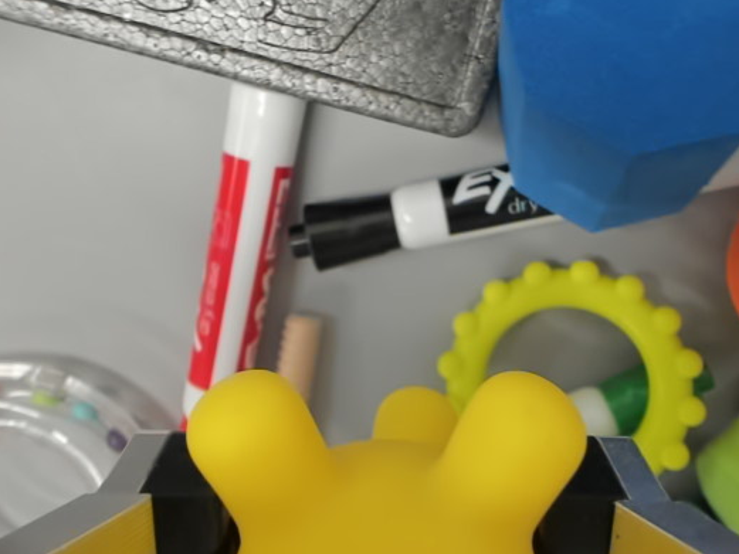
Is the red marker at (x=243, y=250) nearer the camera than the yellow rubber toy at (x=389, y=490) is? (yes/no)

no

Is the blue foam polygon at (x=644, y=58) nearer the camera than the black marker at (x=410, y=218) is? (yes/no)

yes

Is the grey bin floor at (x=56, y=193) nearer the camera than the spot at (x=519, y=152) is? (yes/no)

no

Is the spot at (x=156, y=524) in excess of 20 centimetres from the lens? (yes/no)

no

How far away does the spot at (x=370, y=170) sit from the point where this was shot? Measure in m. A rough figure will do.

0.19 metres

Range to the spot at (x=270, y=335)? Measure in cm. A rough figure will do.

21 centimetres

